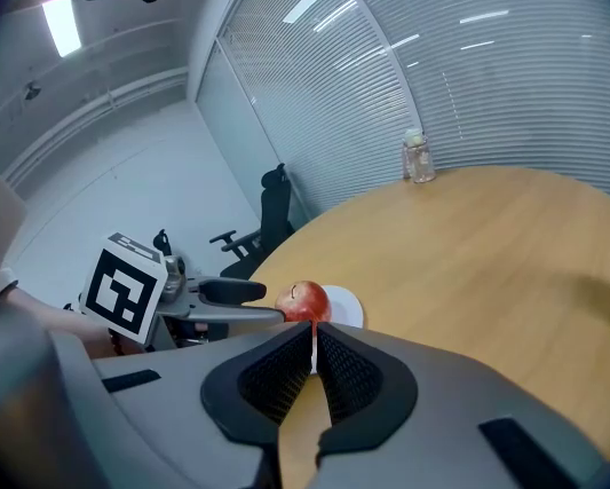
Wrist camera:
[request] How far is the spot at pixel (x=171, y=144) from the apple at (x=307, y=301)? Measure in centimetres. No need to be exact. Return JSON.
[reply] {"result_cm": 265}
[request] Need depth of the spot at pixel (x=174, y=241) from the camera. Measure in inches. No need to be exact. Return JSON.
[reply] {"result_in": 77}
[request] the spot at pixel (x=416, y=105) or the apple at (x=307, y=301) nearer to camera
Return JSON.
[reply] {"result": "apple at (x=307, y=301)"}
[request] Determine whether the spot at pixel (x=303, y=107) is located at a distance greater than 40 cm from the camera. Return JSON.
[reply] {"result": true}
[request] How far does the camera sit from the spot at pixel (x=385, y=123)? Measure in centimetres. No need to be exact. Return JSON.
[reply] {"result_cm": 67}
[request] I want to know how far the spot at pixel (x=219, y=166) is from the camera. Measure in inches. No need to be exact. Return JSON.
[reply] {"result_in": 81}
